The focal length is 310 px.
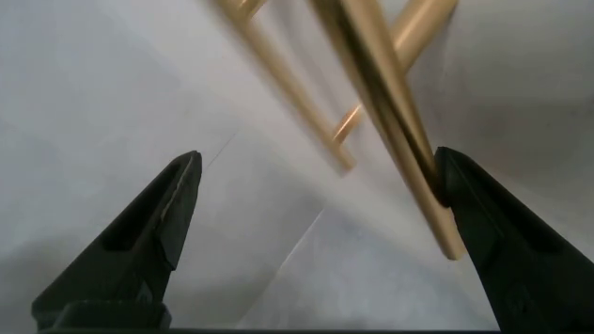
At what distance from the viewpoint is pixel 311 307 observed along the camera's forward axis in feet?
2.501

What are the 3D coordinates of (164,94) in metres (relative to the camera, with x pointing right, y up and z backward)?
(-0.219, 0.119, -0.505)

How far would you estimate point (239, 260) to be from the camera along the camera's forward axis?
2.468 ft

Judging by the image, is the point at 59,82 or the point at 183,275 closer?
the point at 59,82

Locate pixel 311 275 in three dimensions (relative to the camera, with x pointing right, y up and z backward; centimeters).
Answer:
(3.8, -28.2, -80.2)

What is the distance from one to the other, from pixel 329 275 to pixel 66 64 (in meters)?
0.677

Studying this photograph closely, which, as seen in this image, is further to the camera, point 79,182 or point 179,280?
point 179,280

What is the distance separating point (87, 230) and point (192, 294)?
0.288 metres

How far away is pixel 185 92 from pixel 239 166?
18.7cm

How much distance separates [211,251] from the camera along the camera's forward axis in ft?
2.262

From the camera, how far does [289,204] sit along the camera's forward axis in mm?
785

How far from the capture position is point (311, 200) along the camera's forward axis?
2.728 feet

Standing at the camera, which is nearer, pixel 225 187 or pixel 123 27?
pixel 123 27

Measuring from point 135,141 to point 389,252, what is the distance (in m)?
0.586

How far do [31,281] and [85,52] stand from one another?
0.375 meters

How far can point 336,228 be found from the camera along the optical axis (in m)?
0.832

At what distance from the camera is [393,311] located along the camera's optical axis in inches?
26.16

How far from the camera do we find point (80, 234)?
507 millimetres

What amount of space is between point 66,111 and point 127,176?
13.3 centimetres

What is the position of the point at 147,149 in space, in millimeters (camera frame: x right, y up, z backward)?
(-254, 30, -521)

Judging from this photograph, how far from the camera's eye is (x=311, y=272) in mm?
807
